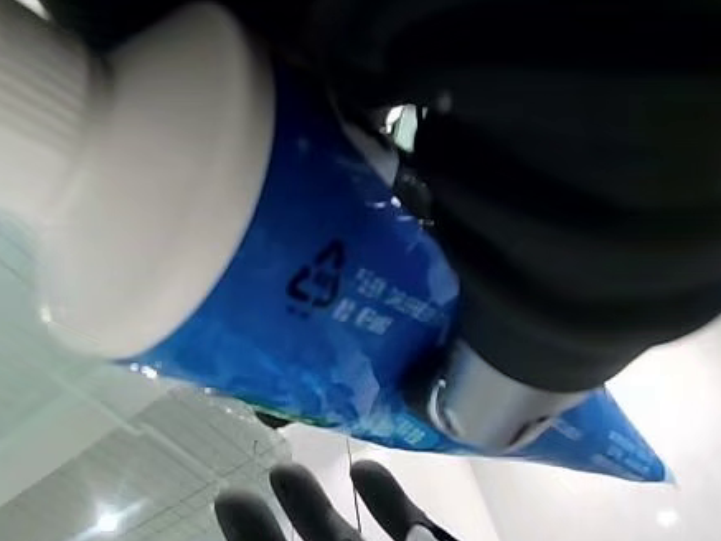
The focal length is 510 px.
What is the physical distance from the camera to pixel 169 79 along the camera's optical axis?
6.9cm

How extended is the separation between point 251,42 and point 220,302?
0.03m

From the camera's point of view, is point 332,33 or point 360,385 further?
point 360,385

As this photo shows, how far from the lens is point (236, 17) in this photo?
0.07 m

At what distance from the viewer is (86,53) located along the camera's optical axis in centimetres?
6.6

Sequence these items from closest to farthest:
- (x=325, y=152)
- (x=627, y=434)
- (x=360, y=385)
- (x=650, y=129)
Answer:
(x=650, y=129) < (x=325, y=152) < (x=360, y=385) < (x=627, y=434)

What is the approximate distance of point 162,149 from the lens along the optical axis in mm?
67

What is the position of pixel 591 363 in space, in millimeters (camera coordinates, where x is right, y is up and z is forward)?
(36, -15, 83)

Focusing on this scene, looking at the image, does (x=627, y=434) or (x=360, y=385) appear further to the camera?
(x=627, y=434)

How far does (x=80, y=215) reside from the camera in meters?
0.07

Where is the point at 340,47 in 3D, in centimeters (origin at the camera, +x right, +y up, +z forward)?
(-0.3, 2.7, 6.6)

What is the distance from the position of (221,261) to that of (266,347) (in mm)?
20

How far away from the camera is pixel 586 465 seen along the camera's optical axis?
173mm

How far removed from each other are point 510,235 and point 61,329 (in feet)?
0.21

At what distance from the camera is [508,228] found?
0.07 m

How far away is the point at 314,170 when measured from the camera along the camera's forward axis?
3.05 inches

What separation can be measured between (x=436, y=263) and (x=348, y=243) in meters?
0.02
